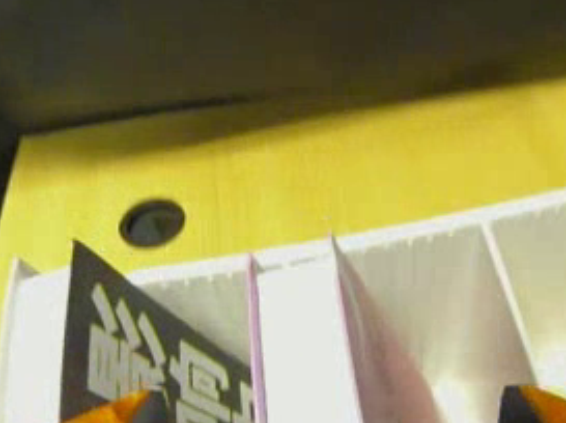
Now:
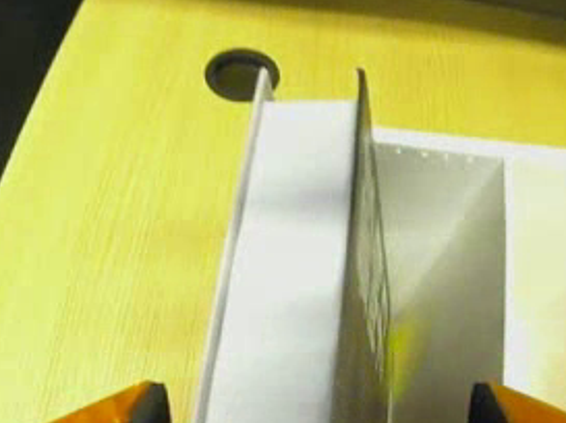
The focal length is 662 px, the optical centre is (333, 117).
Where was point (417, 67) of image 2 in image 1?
[310, 167]
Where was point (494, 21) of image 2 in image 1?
[382, 98]
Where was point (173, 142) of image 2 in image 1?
hidden
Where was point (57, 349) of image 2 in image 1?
out of view
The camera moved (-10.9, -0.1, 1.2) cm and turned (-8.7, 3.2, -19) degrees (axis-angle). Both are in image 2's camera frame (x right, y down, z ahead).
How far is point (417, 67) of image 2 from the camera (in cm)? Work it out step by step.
Match in image 1: (310, 167)
Lens distortion: too large to triangulate
Depth by eye: about 50.9 cm
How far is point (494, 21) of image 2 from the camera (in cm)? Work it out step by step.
Match in image 1: (382, 98)
Lens distortion: too large to triangulate
Depth by eye: about 54.9 cm
